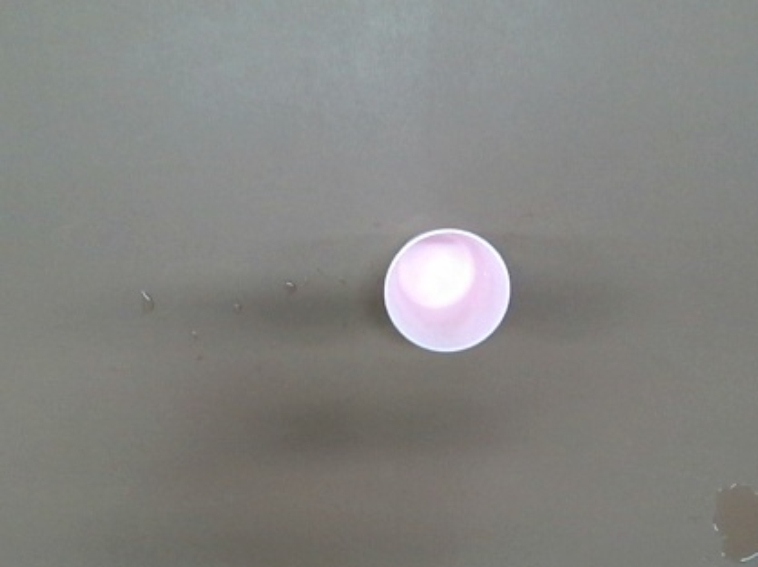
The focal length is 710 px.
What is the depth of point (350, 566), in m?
0.57
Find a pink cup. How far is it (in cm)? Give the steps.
Location: (447, 279)
Edges: (385, 289), (508, 289)
Apparent size = 508 - 385 = 123 px
Actual size: about 8.4 cm
Depth = focal length * actual size / apparent size = 710 * 8.4 / 123 = 48.5 cm
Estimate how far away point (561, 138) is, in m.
0.48
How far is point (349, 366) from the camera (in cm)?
52.4
